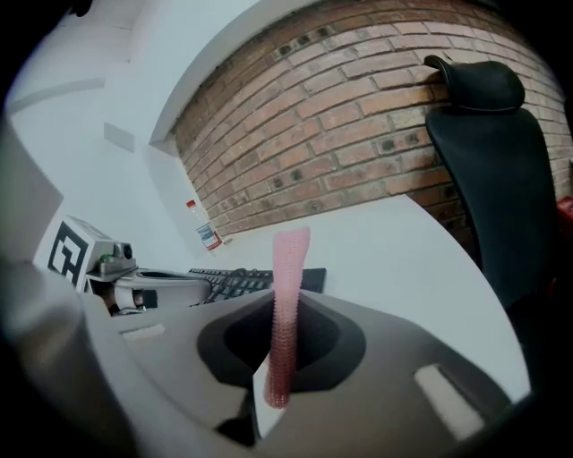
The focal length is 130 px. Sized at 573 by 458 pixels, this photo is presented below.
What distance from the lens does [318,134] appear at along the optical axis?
352mm

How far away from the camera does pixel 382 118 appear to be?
0.262 meters

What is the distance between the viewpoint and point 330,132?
1.104ft

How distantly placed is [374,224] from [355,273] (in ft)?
0.485

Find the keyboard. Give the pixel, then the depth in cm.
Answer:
(243, 281), 22.3 cm

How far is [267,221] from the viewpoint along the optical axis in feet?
1.868

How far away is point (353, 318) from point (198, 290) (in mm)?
151

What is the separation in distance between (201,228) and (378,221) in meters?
0.532

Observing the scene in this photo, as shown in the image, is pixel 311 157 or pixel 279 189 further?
pixel 279 189

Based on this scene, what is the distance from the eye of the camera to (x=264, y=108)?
365 millimetres

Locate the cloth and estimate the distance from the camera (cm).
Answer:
(288, 287), 8.4 cm

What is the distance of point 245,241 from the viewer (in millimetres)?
506

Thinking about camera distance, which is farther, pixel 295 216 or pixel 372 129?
pixel 295 216

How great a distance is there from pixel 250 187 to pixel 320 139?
31.6 cm

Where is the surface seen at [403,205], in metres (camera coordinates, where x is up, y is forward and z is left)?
(0.049, 0.277, -0.293)

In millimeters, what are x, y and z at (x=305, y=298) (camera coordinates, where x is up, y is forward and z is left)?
(-47, 79, -12)

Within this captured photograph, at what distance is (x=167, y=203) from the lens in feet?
1.836

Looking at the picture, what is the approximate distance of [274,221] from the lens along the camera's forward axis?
1.819 feet

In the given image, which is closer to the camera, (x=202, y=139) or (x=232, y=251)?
(x=232, y=251)
